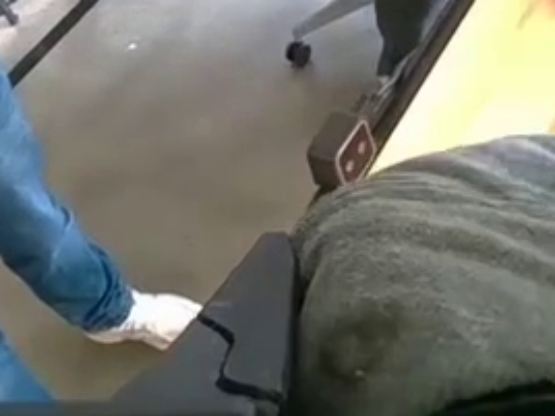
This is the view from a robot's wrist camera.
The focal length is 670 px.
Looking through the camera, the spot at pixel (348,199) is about 0.105 m away.
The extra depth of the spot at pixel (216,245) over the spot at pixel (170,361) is 1.463 m.
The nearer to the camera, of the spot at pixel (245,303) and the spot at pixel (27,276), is the spot at pixel (245,303).
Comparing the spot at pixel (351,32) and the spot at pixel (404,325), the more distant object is the spot at pixel (351,32).
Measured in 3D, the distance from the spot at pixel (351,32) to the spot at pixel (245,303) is 1.805 m.
